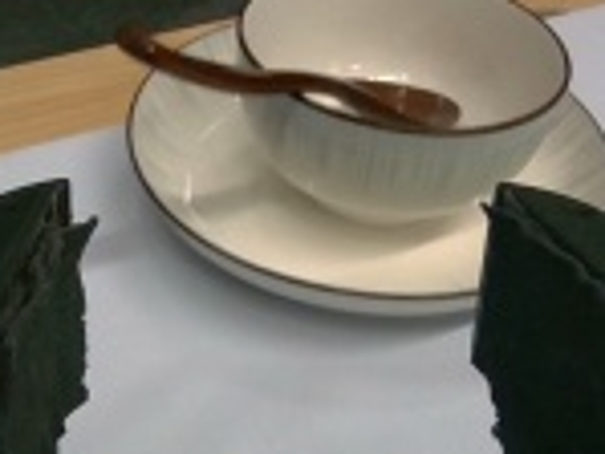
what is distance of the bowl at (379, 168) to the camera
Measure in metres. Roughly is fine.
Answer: I'd say 0.28 metres.
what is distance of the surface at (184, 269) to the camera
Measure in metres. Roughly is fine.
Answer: I'd say 0.32 metres.
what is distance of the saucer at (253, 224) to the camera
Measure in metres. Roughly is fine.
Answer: I'd say 0.33 metres.
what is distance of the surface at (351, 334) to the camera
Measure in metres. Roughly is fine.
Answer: I'd say 0.30 metres.
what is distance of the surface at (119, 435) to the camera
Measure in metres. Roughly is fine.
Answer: I'd say 0.26 metres.
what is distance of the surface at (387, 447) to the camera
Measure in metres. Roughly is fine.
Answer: I'd say 0.27 metres.
